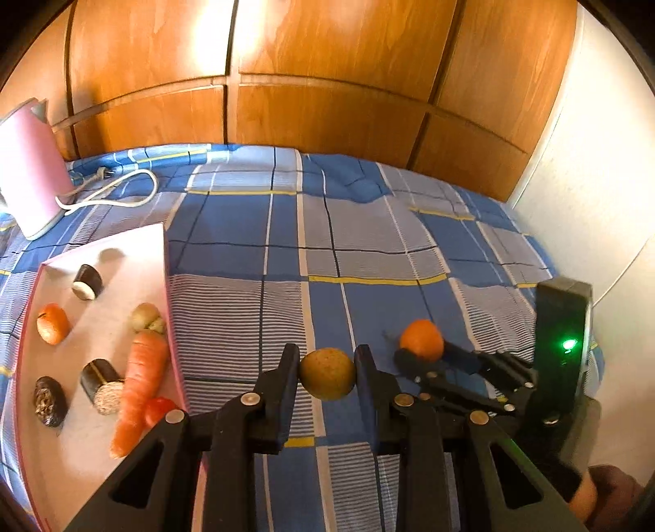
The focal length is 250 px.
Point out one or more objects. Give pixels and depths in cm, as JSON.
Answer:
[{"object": "yellowish-brown round fruit", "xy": [326, 373], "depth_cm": 10.3}, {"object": "blue plaid bedsheet", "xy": [360, 246], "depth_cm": 30.2}]

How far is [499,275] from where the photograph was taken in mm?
326

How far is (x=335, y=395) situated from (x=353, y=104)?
0.479m

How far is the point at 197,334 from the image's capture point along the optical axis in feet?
0.622

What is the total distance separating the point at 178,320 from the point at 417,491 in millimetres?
214

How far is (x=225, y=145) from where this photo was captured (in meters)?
0.400

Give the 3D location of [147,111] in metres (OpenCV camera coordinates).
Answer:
(-0.334, -0.327, 0.296)

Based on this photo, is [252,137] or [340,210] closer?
[340,210]

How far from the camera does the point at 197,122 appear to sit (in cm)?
35.3

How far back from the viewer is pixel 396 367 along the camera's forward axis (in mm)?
201

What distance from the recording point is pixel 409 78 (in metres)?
0.335

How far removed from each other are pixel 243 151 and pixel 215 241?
239 millimetres

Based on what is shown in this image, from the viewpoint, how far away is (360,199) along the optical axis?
1.212 feet

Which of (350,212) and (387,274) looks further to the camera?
(350,212)

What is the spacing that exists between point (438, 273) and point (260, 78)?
16.87 inches

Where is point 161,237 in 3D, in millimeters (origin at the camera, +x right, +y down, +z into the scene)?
(-179, -52, 229)

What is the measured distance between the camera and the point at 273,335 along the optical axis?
0.204 meters

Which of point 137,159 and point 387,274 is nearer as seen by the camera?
point 387,274
